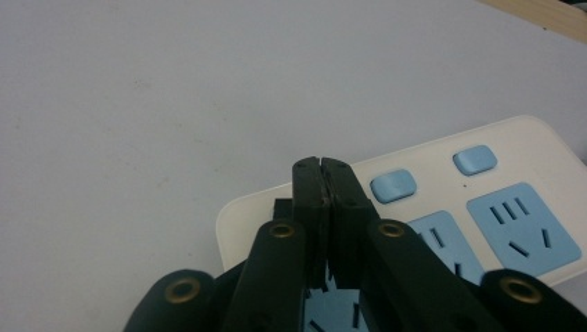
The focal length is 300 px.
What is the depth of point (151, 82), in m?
0.183
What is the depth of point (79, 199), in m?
0.145
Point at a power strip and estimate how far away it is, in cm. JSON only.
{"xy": [443, 201], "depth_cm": 12.4}
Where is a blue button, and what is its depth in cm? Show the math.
Location: (393, 186)
Edges: (389, 172), (398, 200)
Size in the image = sqrt((398 - 389)**2 + (200 - 172)**2) = 29 px
Real size ~ 1.2 cm
Depth = focal length * real size / size in the image = 300 * 1.2 / 29 = 12.4 cm
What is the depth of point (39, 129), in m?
0.162
